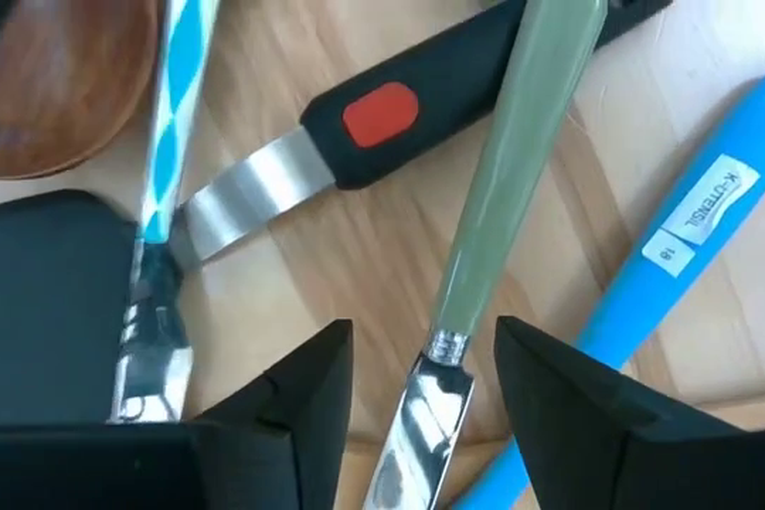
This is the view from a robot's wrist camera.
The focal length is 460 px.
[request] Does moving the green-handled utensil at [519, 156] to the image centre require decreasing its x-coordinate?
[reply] yes
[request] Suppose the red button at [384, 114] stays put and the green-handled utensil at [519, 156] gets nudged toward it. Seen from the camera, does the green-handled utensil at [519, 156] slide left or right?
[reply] left
